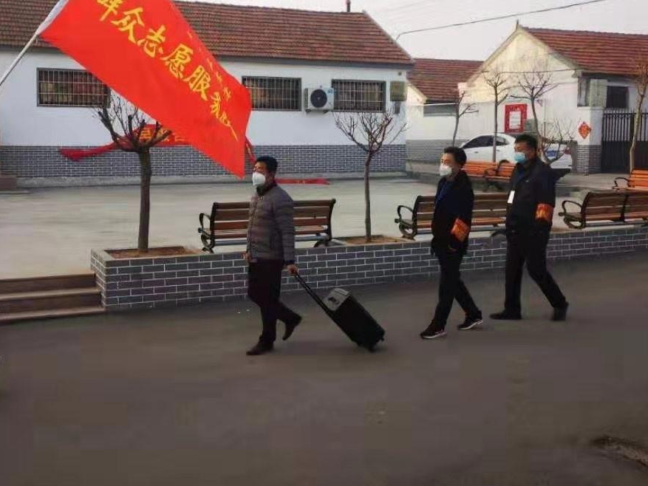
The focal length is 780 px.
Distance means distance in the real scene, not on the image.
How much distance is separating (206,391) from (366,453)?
4.97ft

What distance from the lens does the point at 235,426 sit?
16.1 ft

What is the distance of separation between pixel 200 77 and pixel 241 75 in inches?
737

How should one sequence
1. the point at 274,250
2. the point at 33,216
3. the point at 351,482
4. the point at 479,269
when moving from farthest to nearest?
the point at 33,216, the point at 479,269, the point at 274,250, the point at 351,482

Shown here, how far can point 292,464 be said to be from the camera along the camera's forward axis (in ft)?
14.3

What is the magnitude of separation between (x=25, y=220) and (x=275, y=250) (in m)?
8.49

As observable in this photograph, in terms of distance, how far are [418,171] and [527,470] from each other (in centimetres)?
2437

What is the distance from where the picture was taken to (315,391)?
557cm

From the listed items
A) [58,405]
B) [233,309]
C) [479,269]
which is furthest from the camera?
[479,269]

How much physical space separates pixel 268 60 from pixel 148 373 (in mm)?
20266

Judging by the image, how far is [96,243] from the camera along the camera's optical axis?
35.2 ft

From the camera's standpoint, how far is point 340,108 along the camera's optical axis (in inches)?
1036

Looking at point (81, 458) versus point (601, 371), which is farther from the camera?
point (601, 371)

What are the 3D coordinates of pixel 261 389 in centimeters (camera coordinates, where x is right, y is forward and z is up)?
(-44, 560, -103)

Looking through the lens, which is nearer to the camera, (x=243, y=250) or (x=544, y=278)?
(x=544, y=278)

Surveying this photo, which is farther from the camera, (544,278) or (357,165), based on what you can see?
(357,165)

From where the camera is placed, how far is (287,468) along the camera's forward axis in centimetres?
429

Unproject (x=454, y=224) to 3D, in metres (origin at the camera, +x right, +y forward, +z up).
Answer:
(1.11, 6.75, 0.16)

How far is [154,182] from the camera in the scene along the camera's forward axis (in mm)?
22923

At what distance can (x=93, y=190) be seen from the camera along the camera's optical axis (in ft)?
67.8

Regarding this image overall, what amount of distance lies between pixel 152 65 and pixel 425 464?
12.5 feet

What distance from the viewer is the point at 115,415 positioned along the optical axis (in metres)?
5.08

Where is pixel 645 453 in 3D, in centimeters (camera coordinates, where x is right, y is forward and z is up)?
(177, 450, -115)
